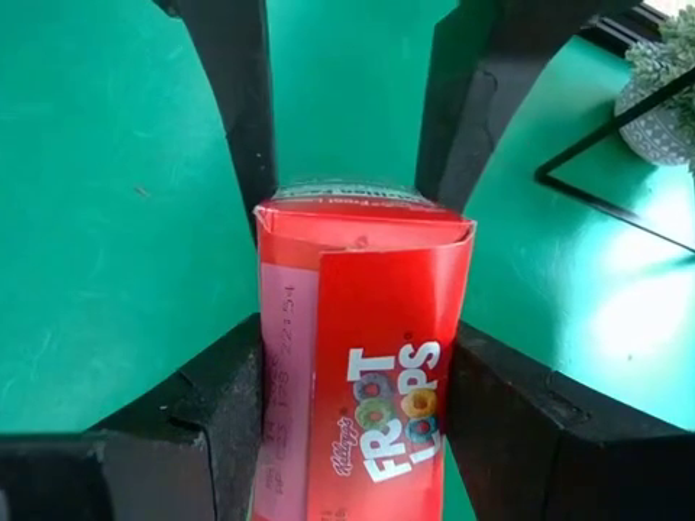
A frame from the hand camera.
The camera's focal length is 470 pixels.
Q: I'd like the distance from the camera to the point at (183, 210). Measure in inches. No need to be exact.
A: roughly 11 in
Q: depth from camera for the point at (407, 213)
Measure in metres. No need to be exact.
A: roughly 0.09 m
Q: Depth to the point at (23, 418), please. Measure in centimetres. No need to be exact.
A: roughly 22 cm
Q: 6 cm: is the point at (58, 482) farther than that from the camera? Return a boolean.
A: false
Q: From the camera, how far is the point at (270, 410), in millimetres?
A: roughly 92 mm
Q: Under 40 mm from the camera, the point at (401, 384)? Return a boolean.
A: false
